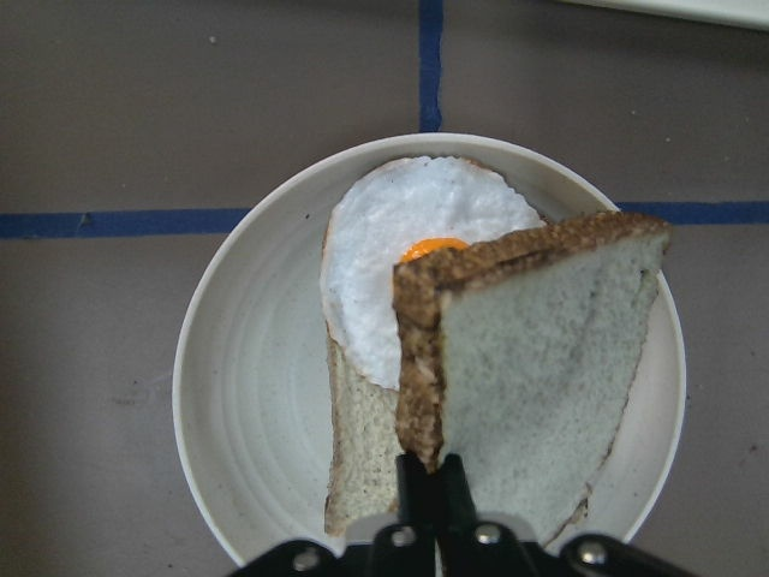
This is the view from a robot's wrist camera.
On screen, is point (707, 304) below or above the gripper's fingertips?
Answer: Point (707, 304) appears above the gripper's fingertips in the picture.
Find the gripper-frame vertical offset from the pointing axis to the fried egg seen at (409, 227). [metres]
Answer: Shift 0.08 metres up.
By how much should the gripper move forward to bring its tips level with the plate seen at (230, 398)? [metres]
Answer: I'd say 0.06 metres.
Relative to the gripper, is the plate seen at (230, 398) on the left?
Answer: Yes
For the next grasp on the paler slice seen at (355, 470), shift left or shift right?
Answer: Left, as far as I can tell.
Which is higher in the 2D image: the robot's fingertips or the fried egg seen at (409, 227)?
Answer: In the 2D image, the fried egg seen at (409, 227) appears higher than the robot's fingertips.
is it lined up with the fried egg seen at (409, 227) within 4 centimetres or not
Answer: No
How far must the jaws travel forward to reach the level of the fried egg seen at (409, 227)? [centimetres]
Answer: 5 centimetres.
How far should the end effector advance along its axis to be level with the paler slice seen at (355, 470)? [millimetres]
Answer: 59 millimetres ahead.
